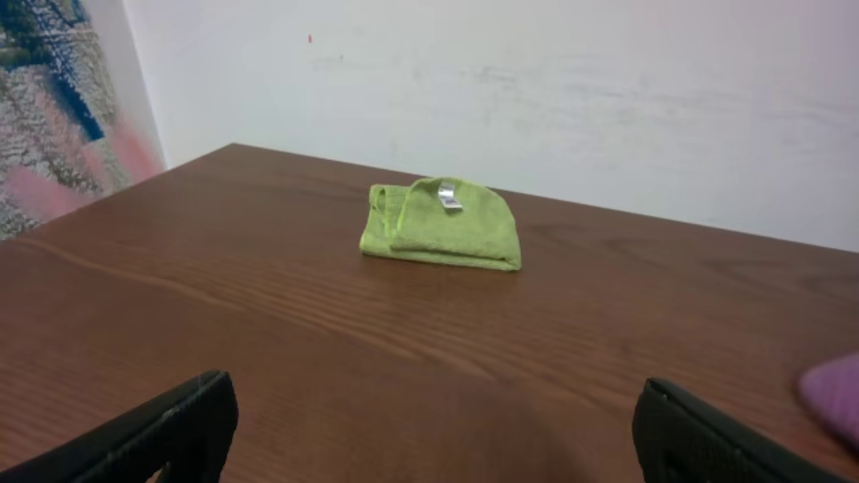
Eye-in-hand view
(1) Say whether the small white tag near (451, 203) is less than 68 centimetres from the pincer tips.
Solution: yes
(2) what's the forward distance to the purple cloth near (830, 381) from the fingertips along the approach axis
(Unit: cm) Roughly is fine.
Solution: roughly 18 centimetres
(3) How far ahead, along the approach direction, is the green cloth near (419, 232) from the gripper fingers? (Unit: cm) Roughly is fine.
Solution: roughly 34 centimetres
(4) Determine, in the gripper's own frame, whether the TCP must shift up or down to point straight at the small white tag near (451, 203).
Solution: down
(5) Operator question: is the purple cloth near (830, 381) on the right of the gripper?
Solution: yes
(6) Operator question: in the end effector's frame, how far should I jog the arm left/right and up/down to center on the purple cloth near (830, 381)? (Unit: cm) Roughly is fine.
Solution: 30 centimetres right, then 17 centimetres down
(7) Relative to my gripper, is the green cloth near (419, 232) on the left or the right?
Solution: left
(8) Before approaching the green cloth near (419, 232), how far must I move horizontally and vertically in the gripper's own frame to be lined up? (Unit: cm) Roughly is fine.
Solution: 2 centimetres left, then 12 centimetres down
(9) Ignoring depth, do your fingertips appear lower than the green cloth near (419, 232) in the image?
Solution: yes
